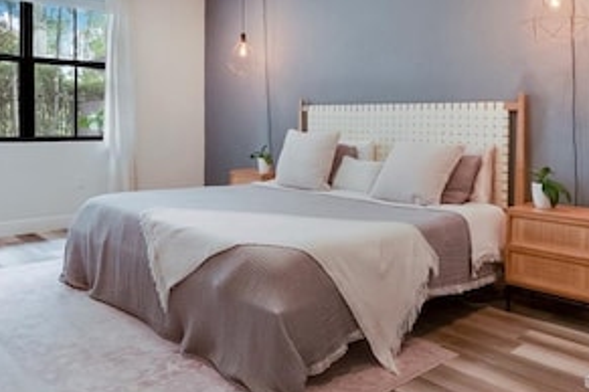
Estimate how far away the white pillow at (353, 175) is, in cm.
386.3
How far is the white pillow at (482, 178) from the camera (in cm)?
340.2
